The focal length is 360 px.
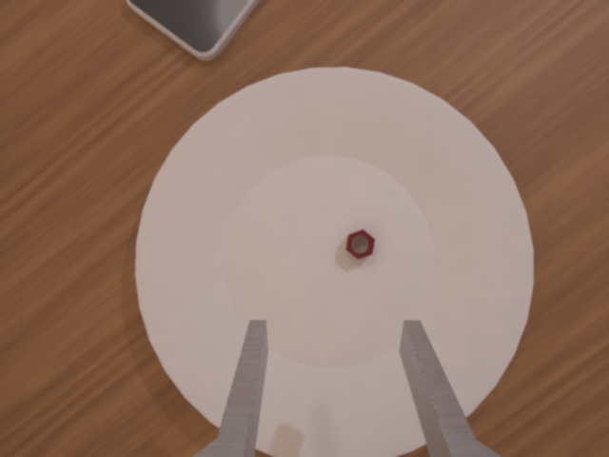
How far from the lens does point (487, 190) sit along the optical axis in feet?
0.679

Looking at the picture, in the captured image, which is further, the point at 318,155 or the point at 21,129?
the point at 21,129

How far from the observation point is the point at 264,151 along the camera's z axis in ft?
0.743

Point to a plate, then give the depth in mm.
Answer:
(289, 265), 226 mm

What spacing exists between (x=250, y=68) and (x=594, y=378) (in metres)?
0.285

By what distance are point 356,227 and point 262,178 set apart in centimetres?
6.7

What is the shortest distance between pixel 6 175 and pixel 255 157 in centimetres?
17.7

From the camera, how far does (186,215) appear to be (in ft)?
0.735

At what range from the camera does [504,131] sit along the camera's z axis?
0.733 feet

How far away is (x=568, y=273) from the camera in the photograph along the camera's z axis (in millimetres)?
217

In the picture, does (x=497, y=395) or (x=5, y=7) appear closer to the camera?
(x=497, y=395)

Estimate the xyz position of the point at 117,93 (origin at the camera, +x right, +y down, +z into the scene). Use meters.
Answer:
(-0.127, -0.091, 0.245)

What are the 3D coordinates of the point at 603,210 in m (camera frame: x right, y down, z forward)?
(0.180, -0.011, 0.217)

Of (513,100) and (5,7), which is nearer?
(513,100)

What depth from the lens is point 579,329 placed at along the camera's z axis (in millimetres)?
215

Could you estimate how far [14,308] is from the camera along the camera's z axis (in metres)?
0.244

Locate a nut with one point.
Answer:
(366, 237)

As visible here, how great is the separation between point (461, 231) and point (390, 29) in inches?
5.39

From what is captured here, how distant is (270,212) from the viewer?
0.229 m
